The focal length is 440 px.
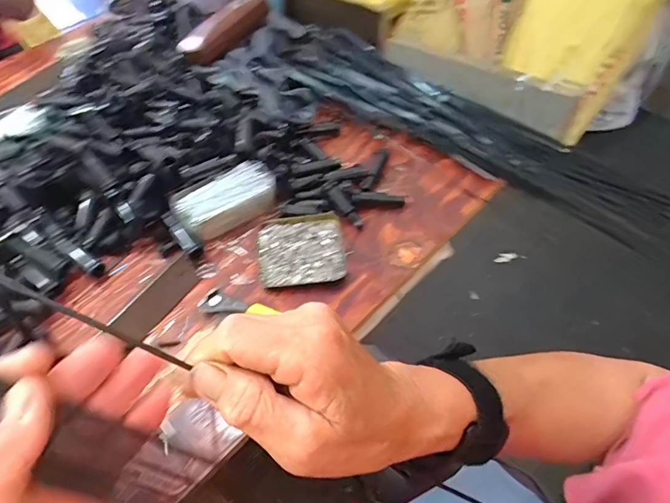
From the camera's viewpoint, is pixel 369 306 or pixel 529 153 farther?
pixel 529 153

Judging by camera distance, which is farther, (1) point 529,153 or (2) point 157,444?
(1) point 529,153

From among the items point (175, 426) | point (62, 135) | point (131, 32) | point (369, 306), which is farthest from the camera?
point (131, 32)

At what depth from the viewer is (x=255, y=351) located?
19.6cm

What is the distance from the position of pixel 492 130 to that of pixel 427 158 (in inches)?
3.38

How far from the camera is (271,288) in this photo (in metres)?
0.486

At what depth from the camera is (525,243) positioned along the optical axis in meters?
1.324

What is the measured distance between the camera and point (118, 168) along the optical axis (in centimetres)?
55.1

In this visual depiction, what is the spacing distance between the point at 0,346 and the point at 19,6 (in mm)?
919

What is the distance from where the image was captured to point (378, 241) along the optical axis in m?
0.522

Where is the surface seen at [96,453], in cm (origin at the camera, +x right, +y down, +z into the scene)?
(-10.7, 9.0, 19.1)

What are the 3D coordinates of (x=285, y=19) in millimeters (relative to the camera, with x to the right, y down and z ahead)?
(-79, -366, 696)

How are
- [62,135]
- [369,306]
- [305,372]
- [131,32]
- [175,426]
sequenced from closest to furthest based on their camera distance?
[305,372], [175,426], [369,306], [62,135], [131,32]

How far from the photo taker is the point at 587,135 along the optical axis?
1.797 metres

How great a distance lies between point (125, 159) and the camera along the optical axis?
55.6 centimetres

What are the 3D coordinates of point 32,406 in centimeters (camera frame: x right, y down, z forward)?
(-11.9, 6.1, 16.7)

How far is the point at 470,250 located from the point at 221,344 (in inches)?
50.68

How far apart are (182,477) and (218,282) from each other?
0.302 metres

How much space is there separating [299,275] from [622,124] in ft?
5.551

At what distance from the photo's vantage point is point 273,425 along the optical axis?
0.192 m

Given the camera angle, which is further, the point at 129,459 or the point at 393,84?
the point at 393,84

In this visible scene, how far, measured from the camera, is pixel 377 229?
530 millimetres
